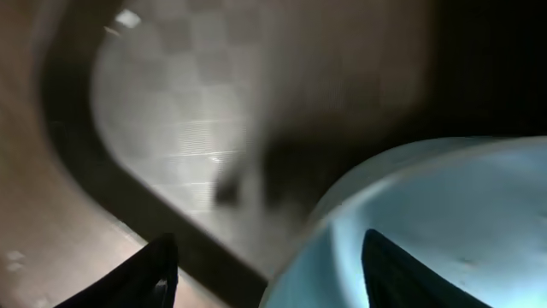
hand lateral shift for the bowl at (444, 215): 6.5 cm right
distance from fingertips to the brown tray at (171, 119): 6.5 cm
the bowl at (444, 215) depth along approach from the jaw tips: 1.3 cm
